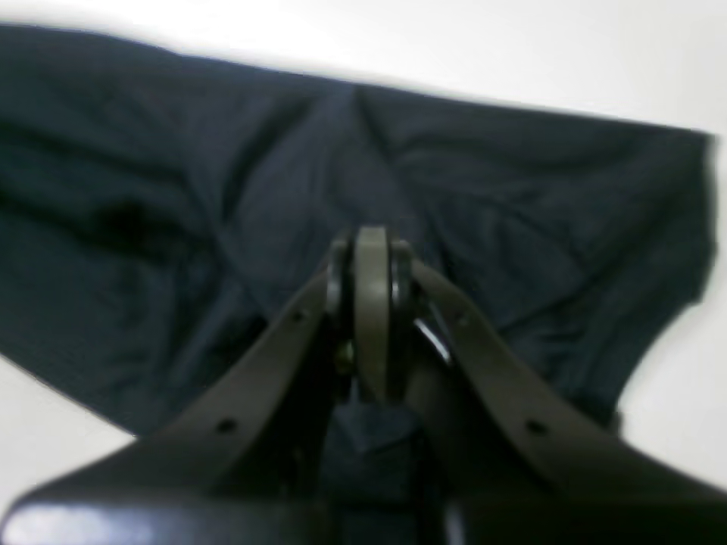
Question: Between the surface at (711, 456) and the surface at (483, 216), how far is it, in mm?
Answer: 169 mm or so.

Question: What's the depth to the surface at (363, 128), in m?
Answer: Depth: 0.24 m.

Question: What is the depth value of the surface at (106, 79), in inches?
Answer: 10 in from the camera.

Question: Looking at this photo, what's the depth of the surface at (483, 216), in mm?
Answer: Depth: 224 mm.

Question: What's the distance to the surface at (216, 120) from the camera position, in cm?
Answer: The depth is 25 cm.

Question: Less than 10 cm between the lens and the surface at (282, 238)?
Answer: no

